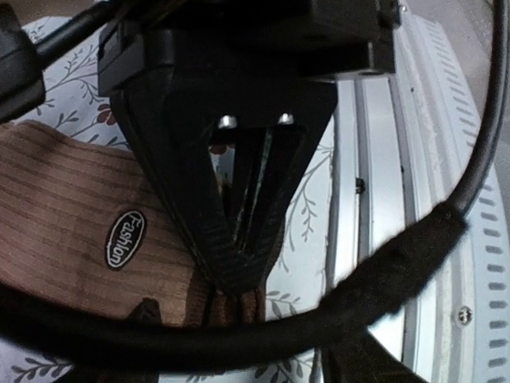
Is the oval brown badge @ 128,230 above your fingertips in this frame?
yes
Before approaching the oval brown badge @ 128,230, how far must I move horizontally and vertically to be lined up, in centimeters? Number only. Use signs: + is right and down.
[-4.5, -1.2]
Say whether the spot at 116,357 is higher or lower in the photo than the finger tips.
lower
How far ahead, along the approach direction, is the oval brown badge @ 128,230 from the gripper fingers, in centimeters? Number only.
3.1
